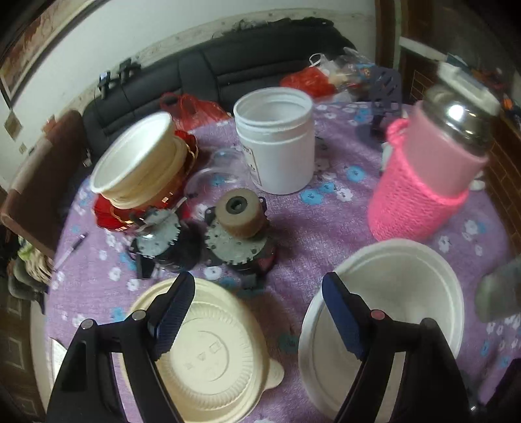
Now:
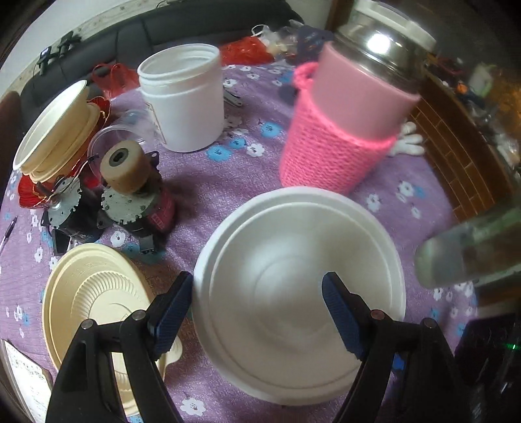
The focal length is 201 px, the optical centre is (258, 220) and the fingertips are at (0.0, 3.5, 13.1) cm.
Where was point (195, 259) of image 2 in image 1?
[293, 296]
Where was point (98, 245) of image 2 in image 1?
[201, 280]
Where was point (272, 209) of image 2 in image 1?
[373, 260]
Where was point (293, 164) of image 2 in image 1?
[384, 214]
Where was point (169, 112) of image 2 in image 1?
[269, 158]
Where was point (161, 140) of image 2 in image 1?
[256, 181]
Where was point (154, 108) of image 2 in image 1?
[254, 153]
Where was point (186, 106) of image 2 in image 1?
[286, 154]
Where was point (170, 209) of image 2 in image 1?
[273, 251]
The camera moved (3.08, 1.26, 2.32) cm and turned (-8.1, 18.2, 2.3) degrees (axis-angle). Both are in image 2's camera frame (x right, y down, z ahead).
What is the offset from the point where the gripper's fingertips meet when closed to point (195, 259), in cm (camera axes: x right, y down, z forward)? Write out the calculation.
Same point in image 1: (293, 296)
Lens distortion: too large to triangulate
Estimated depth: about 16.5 cm
Right of the camera: about -5.5 cm
Down from the camera: about 3.4 cm
From the fingertips = (right, down, depth) - fingertips = (-5.5, 3.4, 16.5) - (0.0, 3.5, 13.1) = (-5.5, -0.1, 3.4) cm
Would the fingertips close on that exact spot? no
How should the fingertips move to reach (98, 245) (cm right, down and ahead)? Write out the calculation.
Same point in image 1: (201, 280)
Lens distortion: too large to triangulate
Estimated depth: about 11.9 cm
Right of the camera: about -12.5 cm
Down from the camera: about 2.0 cm
From the fingertips = (right, down, depth) - fingertips = (-12.5, 2.0, 11.9) - (0.0, 3.5, 13.1) = (-12.5, -1.5, -1.2) cm
Would the fingertips close on that exact spot? no
